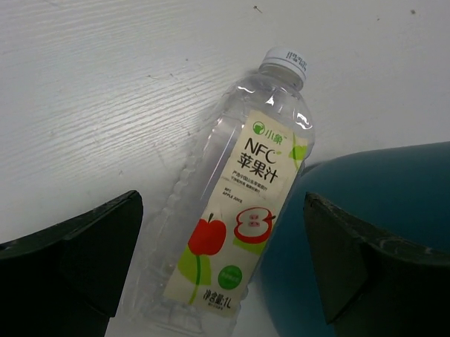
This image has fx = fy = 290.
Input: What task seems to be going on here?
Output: Picking up a bottle
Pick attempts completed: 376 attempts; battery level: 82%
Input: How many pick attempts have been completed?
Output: 376 attempts
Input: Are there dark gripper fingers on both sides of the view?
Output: Yes, on both sides
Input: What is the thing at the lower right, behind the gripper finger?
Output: It is a smooth, rounded teal object that is only partly in view.
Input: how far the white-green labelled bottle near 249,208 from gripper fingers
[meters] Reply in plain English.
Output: The white-green labelled bottle near 249,208 lies roughly 0.050 meters from the fingertips.
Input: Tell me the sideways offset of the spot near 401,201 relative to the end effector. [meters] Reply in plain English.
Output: Measured sideways from the fingers, the position of the spot near 401,201 is 0.086 meters to the right.
